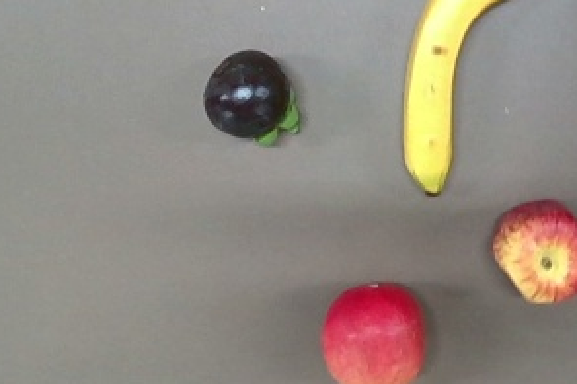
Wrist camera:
please estimate depth for the pomegranate
No need to be exact. Reply in plain English.
Answer: Depth: 52 centimetres.
Hey, how wide's the dark purple fruit? No need to be exact. Reply in plain English.
Answer: My estimate is 6 centimetres.
How long would a straight line from the pomegranate near x=371, y=328 to the apple near x=544, y=250 be? No need to be exact. Reply in plain English.
Answer: 13 centimetres or so.
